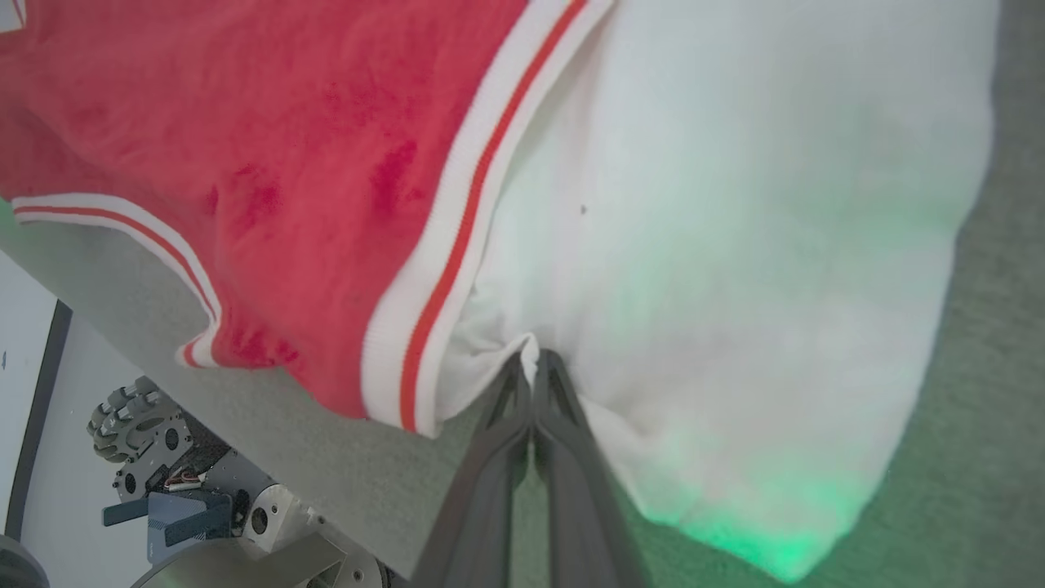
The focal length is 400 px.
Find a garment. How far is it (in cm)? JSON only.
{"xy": [749, 166], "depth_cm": 9.0}
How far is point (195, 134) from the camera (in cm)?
14.0
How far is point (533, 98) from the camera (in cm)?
10.0
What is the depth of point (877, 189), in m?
0.082
